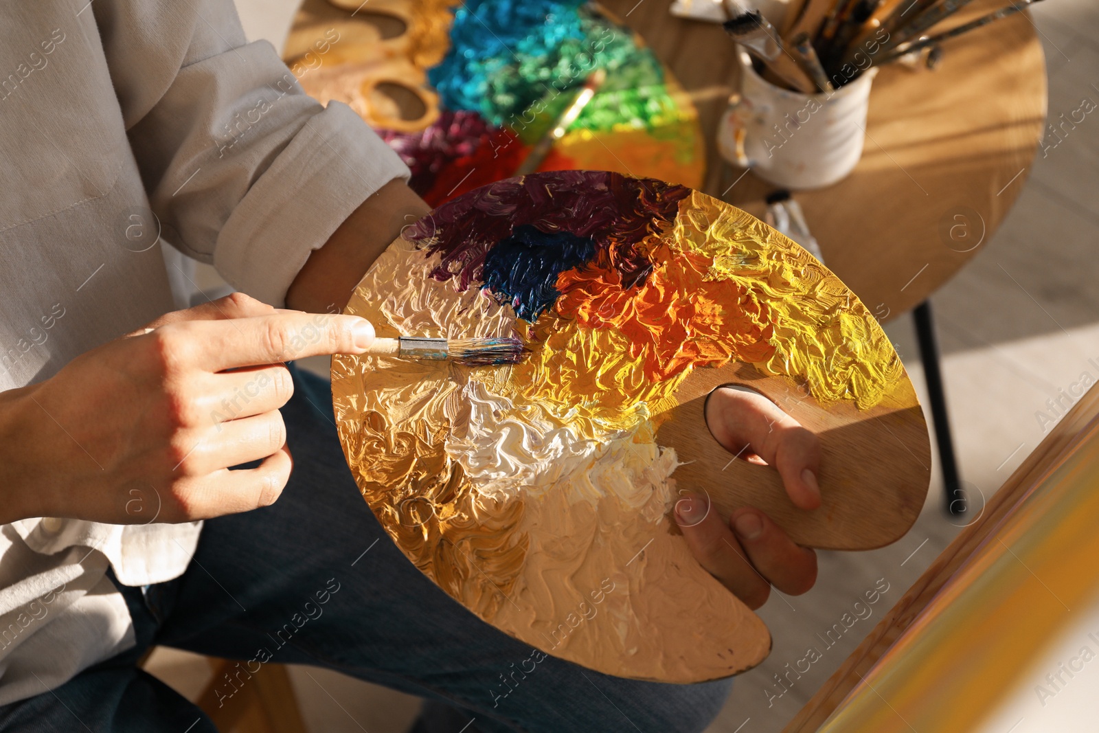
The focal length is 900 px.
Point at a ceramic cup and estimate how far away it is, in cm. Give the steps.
Position in the image: (795, 130)
Edge pixels: (718, 128), (863, 131)
Apparent span = sqrt((863 - 718)^2 + (131 - 128)^2) = 145 px
Real span: about 11.3 cm
Distance = focal length * real span / apparent span = 900 * 11.3 / 145 = 70.1 cm
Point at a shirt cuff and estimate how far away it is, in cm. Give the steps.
Position in the image: (303, 203)
Edge pixels: (231, 284), (369, 128)
Apparent span = sqrt((369 - 231)^2 + (284 - 128)^2) = 208 px
Real span: about 12.9 cm
Distance = focal length * real span / apparent span = 900 * 12.9 / 208 = 55.8 cm
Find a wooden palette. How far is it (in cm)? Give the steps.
Position in the image: (613, 413)
Edge pixels: (332, 374), (926, 457)
Apparent span = sqrt((926 - 332)^2 + (457 - 374)^2) = 600 px
Real span: about 33.0 cm
Distance = focal length * real span / apparent span = 900 * 33.0 / 600 = 49.5 cm
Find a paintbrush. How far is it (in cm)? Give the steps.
Position in the image: (453, 350)
Edge pixels: (369, 347), (530, 352)
Apparent span = sqrt((530 - 369)^2 + (352 - 347)^2) = 161 px
Real span: about 9.1 cm
Distance = focal length * real span / apparent span = 900 * 9.1 / 161 = 50.9 cm
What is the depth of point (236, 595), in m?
0.644
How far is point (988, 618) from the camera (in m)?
0.344
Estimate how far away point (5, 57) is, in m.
0.479
